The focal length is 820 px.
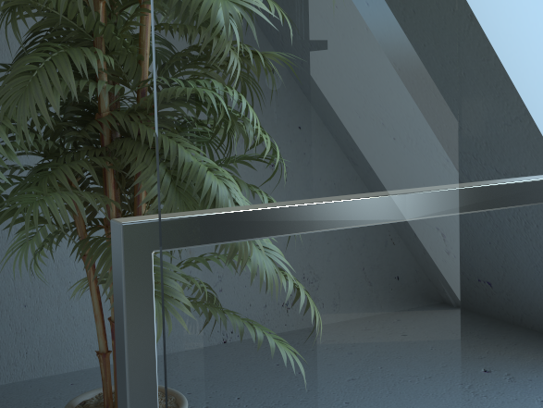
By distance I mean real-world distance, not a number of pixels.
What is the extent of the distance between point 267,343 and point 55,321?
91.9 inches

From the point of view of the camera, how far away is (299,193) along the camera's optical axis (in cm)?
69

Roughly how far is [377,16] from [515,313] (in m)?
0.33

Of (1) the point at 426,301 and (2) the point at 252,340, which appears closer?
(2) the point at 252,340

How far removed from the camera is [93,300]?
187cm

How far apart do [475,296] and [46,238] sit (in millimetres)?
1356

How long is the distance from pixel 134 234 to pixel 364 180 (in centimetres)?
21

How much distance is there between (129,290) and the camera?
2.40 feet

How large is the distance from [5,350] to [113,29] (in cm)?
153

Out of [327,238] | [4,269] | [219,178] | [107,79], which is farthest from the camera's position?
[4,269]

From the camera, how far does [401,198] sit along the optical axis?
74cm

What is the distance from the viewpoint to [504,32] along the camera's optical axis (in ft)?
2.57

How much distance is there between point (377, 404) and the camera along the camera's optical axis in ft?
2.47

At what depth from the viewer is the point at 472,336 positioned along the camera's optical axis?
80 centimetres

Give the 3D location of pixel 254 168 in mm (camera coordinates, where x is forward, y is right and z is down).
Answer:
(664, -14, -29)

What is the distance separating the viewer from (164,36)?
613 mm

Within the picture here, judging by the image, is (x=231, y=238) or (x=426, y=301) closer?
(x=231, y=238)

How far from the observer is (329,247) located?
0.71 meters

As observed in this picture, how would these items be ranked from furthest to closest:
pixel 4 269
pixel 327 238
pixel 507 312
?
pixel 4 269 > pixel 507 312 > pixel 327 238

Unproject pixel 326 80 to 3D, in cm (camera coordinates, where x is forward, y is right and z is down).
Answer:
(69, 5, -10)

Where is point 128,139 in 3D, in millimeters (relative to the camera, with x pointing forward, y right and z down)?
(1716, -303, -137)

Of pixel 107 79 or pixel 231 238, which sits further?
pixel 107 79

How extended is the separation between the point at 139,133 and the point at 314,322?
45.3 inches
